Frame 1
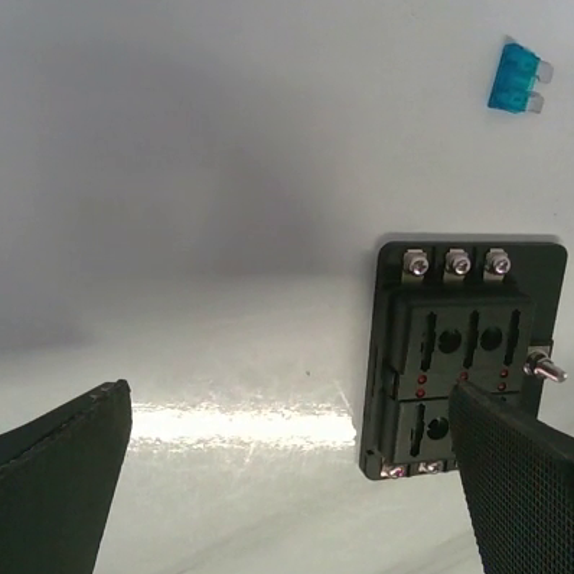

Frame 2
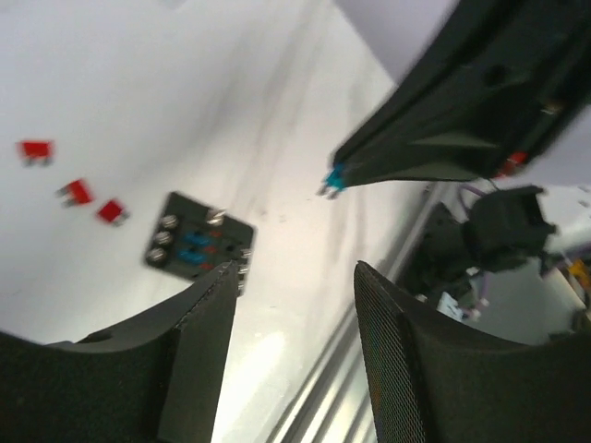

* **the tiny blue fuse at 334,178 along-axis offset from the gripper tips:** 58 mm
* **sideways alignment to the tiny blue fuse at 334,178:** right 27 mm
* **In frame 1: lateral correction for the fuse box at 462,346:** right 61 mm
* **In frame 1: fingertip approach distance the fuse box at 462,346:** 25 mm
